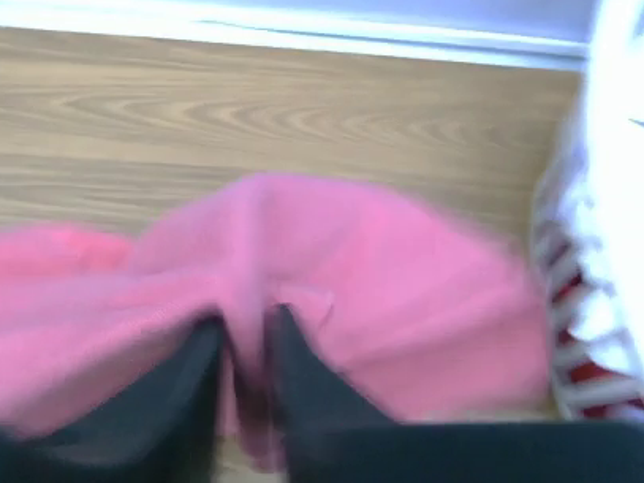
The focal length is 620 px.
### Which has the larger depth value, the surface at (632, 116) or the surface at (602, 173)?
surface at (632, 116)

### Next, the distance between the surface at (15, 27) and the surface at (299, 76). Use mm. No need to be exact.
231

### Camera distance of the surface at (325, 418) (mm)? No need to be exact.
82

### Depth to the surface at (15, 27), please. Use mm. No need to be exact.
470

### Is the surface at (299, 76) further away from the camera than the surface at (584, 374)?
Yes.

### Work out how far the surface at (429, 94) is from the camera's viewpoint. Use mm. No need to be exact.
462

